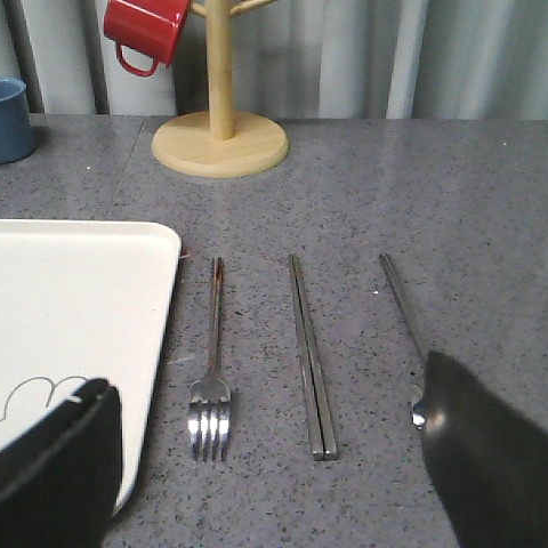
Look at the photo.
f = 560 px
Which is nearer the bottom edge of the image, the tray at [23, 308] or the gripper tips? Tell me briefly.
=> The gripper tips are nearer the bottom of the image than the tray at [23, 308].
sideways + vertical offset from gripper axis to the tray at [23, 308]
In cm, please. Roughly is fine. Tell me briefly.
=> It's 18cm to the left and 10cm down.
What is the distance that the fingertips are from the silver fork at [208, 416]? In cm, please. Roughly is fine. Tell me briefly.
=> The silver fork at [208, 416] is 22cm away.
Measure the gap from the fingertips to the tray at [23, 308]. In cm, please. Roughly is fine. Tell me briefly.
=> Something like 33cm.
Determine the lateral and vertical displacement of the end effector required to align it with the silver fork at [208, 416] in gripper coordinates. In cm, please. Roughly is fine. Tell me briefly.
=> The gripper should go 4cm to the left and 13cm down.
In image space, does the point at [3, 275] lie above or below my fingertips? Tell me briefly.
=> The point at [3, 275] appears above the fingertips in the image.
